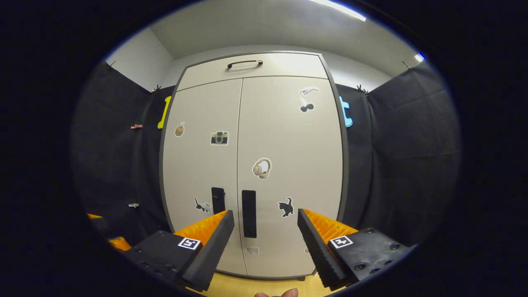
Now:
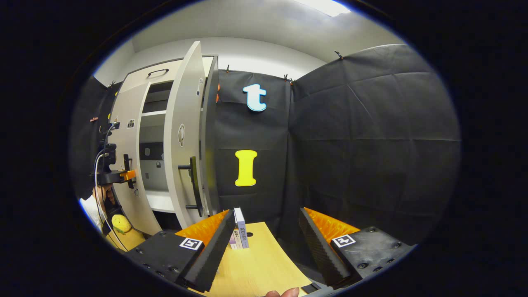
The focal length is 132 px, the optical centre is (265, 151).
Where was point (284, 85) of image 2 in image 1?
[361, 97]
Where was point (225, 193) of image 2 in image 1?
hidden
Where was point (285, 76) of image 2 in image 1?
[359, 87]
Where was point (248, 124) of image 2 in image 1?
hidden
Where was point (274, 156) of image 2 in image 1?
[361, 176]
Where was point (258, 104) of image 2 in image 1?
[346, 119]
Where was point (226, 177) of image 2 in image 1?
hidden
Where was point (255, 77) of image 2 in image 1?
hidden
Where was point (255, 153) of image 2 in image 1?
hidden
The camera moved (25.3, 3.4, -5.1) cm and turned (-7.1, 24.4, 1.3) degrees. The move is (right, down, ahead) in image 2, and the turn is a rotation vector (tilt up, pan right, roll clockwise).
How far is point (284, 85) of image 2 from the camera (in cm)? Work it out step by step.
In image 1: (361, 97)
Lens distortion: too large to triangulate
Depth ~ 108.5 cm
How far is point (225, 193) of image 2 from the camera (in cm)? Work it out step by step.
In image 1: hidden, so can't triangulate
Depth ~ 93.1 cm
